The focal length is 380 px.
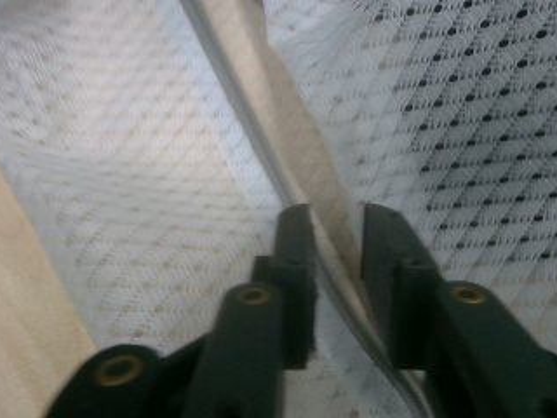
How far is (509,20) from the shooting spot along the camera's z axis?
0.410ft

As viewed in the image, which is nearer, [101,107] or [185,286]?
[185,286]

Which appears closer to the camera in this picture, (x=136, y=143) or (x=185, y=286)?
(x=185, y=286)

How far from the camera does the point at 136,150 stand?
134 mm

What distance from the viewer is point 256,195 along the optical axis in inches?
4.42

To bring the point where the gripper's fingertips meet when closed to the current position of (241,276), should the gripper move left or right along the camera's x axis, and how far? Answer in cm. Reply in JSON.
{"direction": "left", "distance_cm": 2.6}

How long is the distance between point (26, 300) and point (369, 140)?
117 mm

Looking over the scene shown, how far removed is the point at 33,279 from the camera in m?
0.12

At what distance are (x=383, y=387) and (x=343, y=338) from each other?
0.02m

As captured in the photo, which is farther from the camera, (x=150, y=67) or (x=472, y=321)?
(x=150, y=67)

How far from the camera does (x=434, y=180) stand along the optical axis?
0.376 feet

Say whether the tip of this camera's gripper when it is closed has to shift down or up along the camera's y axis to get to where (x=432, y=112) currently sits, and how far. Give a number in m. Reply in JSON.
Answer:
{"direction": "up", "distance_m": 0.039}

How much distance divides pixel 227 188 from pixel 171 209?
17 mm

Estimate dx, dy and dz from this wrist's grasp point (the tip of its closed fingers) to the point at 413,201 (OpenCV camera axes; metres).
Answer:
(0.026, -0.011, 0.002)

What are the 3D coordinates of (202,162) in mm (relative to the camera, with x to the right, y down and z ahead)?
(-23, -14, 116)

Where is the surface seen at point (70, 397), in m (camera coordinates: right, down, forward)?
(-0.028, 0.026, 0.053)

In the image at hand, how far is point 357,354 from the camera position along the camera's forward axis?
100 millimetres

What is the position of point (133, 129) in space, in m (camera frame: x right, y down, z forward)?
(-0.050, -0.027, 0.134)

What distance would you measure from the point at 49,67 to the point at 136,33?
3.2 cm

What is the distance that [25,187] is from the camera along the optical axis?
12.6 cm

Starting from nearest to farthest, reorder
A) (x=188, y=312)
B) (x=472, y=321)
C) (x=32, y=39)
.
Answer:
(x=472, y=321) → (x=188, y=312) → (x=32, y=39)

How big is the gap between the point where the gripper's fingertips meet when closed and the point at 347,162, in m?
0.02

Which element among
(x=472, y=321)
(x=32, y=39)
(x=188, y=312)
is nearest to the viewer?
(x=472, y=321)

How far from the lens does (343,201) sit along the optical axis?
11.3 centimetres

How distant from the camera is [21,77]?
0.13 m

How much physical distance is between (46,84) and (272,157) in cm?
8.5

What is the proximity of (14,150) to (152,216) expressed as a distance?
6.4 cm
